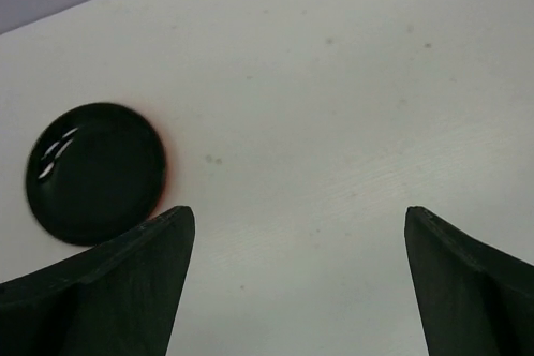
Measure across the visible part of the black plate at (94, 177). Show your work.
Actual span ~ 14.6 cm
Edge pixels: (30, 204), (160, 139)
Apparent span = sqrt((160 - 30)**2 + (204 - 139)**2) = 145 px
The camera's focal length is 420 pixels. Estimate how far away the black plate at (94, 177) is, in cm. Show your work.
Distance from the camera = focal length * actual span / apparent span = 420 * 14.6 / 145 = 42.3 cm
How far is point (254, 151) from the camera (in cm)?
44.2
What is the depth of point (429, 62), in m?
0.45
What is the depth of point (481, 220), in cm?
41.9
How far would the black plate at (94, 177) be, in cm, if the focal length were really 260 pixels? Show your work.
Distance from the camera = focal length * actual span / apparent span = 260 * 14.6 / 145 = 26.2 cm
